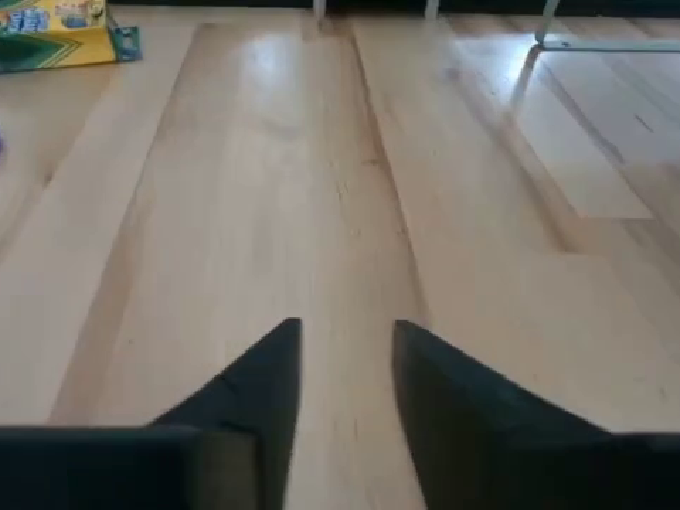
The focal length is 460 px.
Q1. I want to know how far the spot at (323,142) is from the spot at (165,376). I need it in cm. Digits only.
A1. 17.0

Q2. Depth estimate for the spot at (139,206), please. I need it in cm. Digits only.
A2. 22.5

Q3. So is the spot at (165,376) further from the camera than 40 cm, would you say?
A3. no

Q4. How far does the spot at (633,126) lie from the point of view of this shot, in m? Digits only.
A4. 0.321

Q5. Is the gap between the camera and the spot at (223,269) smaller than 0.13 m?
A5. no

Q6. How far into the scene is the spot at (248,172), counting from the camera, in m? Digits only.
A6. 0.252

